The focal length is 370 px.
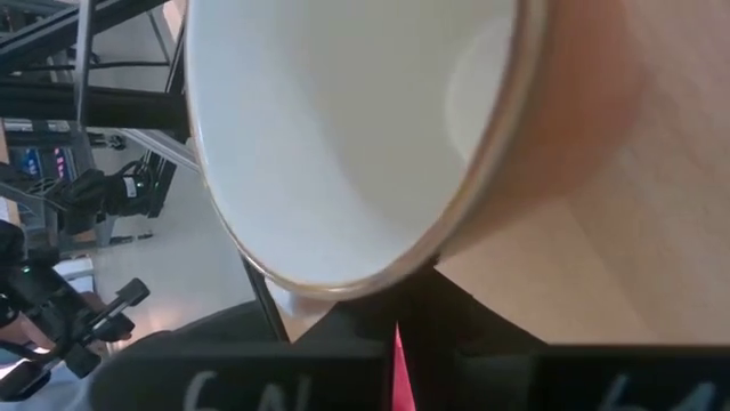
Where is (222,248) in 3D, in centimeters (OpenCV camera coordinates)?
(-91.4, 27.9, 238.2)

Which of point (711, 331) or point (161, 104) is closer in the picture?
point (711, 331)

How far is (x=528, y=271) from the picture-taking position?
161 millimetres

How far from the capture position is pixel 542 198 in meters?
0.153

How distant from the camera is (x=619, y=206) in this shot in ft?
0.438

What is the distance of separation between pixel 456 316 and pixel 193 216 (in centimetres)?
289.6

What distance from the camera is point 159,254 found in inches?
128.15

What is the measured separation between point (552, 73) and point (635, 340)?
0.345ft

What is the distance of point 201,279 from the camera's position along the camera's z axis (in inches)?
104.87

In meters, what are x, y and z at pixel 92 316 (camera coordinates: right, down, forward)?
(-0.343, 0.141, 0.462)

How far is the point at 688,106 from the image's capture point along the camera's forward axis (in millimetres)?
117

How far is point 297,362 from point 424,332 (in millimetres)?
48

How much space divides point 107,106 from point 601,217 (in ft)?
1.685

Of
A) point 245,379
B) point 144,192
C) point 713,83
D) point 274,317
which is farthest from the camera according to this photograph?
point 144,192

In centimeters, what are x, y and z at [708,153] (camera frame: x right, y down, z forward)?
(10.8, -1.6, 11.5)

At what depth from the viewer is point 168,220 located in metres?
3.017

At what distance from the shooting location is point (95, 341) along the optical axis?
46.1 cm

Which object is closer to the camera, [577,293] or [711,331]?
[711,331]

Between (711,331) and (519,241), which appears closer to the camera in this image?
(711,331)

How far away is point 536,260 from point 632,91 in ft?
0.239

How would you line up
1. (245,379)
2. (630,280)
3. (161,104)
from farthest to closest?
(161,104)
(630,280)
(245,379)

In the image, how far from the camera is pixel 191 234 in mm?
2734

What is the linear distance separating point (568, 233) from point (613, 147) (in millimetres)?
36
